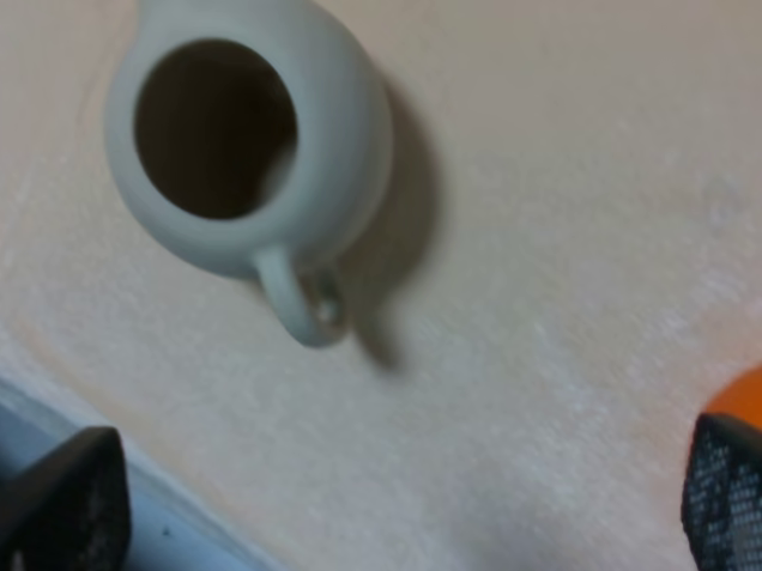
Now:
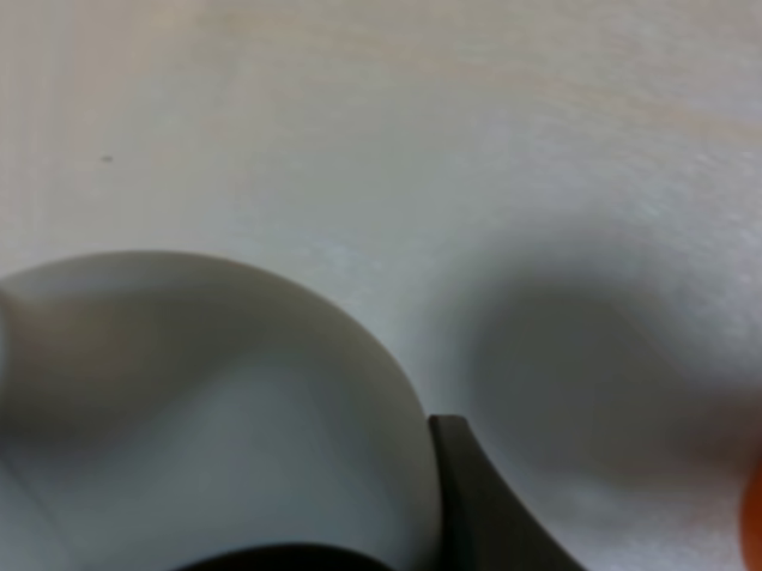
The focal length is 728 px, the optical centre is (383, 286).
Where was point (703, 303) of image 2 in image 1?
[702, 196]
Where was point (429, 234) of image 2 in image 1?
[493, 51]
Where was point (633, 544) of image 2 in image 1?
[559, 414]
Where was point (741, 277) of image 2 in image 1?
[742, 181]
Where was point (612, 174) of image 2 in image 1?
[667, 50]
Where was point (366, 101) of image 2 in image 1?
out of view
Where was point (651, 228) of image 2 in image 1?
[682, 110]
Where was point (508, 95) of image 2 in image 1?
out of view
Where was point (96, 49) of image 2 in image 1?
out of view
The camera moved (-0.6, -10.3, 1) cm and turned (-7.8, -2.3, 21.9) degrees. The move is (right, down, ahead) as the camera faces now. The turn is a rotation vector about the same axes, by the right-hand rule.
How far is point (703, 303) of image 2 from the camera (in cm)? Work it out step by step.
Match in image 1: (702, 196)
Lens distortion: small
Corrected for the turn = (702, 196) rotated by (7.8, 2.3, -21.9) degrees = (670, -33)
Parallax in y = -33 − 303 = -336 px
Pixels from centre = -33 − 286 = -319 px
Depth = (focal length × move down − pixels from centre × move ahead) ÷ parallax = (728 × (-10.3) − (-319) × 1) ÷ (-336) = (-7498.4 − (-319)) ÷ (-336) = -7179.4 ÷ (-336) = 21.4 cm
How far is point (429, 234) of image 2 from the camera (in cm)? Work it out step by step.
Match in image 1: (493, 51)
Lens distortion: small
Corrected for the turn = (493, 51) rotated by (7.8, 2.3, -21.9) degrees = (408, -95)
Parallax in y = -95 − 234 = -329 px
Pixels from centre = -95 − 286 = -381 px
Depth = (focal length × move down − pixels from centre × move ahead) ÷ parallax = (728 × (-10.3) − (-381) × 1) ÷ (-329) = (-7498.4 − (-381)) ÷ (-329) = -7117.4 ÷ (-329) = 21.6 cm
